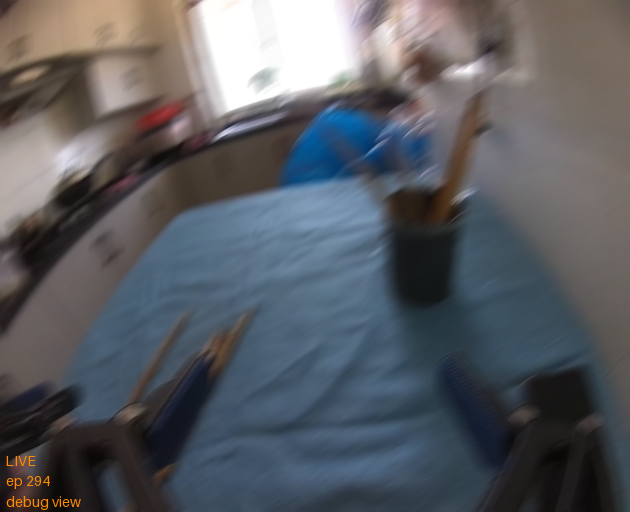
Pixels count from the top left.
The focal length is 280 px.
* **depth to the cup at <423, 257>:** 9.0 inches.
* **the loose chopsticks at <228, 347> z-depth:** 10.7 inches.
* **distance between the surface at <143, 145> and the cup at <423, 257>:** 72.2 inches.
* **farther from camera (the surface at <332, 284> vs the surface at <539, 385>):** The surface at <332, 284>.
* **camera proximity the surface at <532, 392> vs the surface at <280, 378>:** The surface at <532, 392>.
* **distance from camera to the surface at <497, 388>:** 6.8 inches.
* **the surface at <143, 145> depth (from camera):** 55.7 inches.
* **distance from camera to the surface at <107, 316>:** 14.5 inches.
